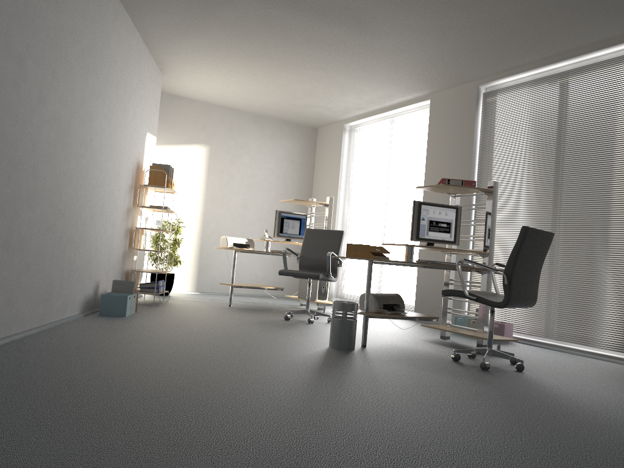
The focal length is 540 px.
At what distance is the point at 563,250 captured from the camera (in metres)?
5.39

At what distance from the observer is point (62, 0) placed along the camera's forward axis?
12.6 ft

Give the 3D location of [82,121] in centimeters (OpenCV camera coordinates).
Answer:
(-189, -93, 446)

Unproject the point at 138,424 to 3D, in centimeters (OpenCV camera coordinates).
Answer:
(-67, 73, 207)

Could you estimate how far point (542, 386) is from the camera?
3458 mm

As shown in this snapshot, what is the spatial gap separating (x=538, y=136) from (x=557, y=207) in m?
0.83

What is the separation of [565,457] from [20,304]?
3.33m

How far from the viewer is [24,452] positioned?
171 centimetres

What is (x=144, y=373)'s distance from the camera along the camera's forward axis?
289 centimetres

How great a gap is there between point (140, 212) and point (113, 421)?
4.96 meters

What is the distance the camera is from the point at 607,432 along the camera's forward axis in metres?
2.52

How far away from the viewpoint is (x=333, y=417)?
2390 mm

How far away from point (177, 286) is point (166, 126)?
2430mm

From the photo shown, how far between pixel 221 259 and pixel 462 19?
17.0 feet

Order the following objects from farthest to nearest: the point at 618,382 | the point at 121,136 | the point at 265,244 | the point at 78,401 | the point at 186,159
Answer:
1. the point at 186,159
2. the point at 265,244
3. the point at 121,136
4. the point at 618,382
5. the point at 78,401

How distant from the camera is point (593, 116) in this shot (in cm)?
527

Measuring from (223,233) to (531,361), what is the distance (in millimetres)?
5384

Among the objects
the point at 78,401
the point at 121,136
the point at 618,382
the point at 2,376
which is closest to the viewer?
the point at 78,401

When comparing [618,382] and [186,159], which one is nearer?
[618,382]

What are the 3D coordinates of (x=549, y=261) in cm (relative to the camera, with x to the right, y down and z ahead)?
(243, 28, 552)

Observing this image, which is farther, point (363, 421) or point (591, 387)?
point (591, 387)

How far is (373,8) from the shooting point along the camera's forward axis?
4895mm

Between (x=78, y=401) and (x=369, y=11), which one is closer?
(x=78, y=401)
